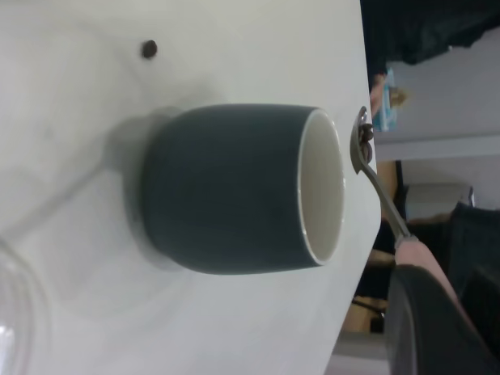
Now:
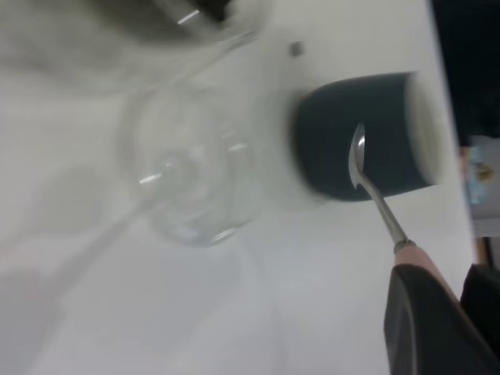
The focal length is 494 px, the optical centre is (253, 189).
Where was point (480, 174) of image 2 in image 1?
[392, 99]
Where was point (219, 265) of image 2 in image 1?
out of view
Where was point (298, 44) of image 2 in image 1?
[150, 42]
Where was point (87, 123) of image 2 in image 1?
out of view
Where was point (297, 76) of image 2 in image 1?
[150, 90]
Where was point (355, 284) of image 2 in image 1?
[239, 332]
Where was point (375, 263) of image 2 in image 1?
[267, 289]
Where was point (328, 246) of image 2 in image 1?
[201, 309]
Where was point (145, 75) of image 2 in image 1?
out of view
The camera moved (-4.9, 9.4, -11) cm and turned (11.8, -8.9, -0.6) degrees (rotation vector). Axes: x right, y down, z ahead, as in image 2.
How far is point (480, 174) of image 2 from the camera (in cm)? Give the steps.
Match in image 1: (392, 99)
Lens distortion: small
With the camera's turn undone = (392, 99) rotated by (-11.8, 8.9, 0.6) degrees = (477, 202)
Parallax in y = 202 − 174 = 28 px
Pixels from centre = 202 − 189 = 13 px
Depth = (focal length × move down − pixels from centre × move ahead) / parallax = (494 × 9.4 − 13 × (-11)) / 28 = (4643.6 − (-143)) / 28 = 4786.6 / 28 = 171.0 cm
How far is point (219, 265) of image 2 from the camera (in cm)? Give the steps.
Match in image 1: out of view, so can't triangulate
Estimated depth ≈ 29.0 cm
